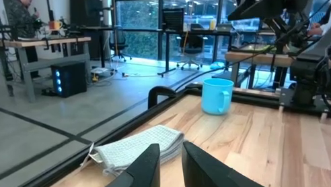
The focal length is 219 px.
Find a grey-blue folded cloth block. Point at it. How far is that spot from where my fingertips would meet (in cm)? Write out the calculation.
Where the fingertips would meet: at (169, 152), depth ≈ 11.0 cm
Grey-blue folded cloth block: at (133, 149), depth ≈ 42.4 cm
Ahead = object depth - fingertip depth = 42.4 - 11.0 = 31.4 cm
Right of the fingertips ≈ -4.1 cm
Down from the fingertips ≈ 4.9 cm
Distance = √(ahead² + right² + down²) = √(31.4² + (-4.1)² + 4.9²) = 32.0 cm
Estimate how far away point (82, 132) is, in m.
2.37
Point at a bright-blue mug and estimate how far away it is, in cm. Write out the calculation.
Location: (218, 95)
Opposite edges: (201, 94), (232, 98)
Apparent size = √((232 - 201)² + (98 - 94)²) = 31 px
Real size ≈ 8.5 cm
Distance from the camera = focal length × real size / apparent size = 219 × 8.5 / 31 = 60.0 cm
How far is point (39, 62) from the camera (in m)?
3.28
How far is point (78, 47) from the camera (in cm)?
386.2
